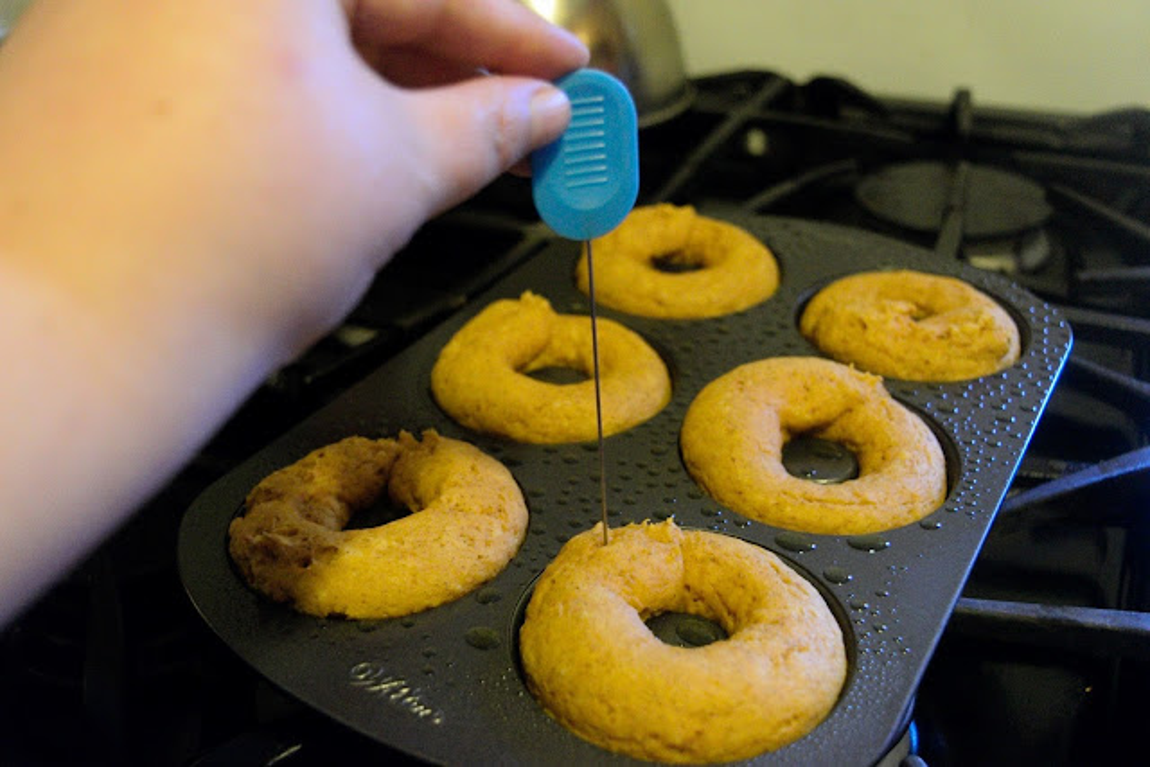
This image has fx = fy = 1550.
depth of the thin metal skewer
(A) 37.9 in (B) 151.6 in (C) 19.0 in (D) 75.8 in
Answer: C
Judging from the image, how far is the thin metal skewer seen at (599, 401) from the metal cake tester seen at (590, 185)?
(A) 6.7 in (B) 3.1 in (C) 14.6 in
Answer: B
Which is further off, the stove burner seen at (935, 200) or the cracked donut seen at (383, 554)?
(A) the stove burner (B) the cracked donut
Answer: A
the depth at the metal cake tester?
(A) 35.6 in (B) 157.0 in (C) 74.8 in (D) 17.0 in
Answer: D
Is the surface at (931, 135) more than 10 in from where the picture was taken?
(A) No (B) Yes
Answer: B
Distance of the surface at (716, 2) from the lens?
(A) 32.8 in (B) 16.1 in
Answer: A
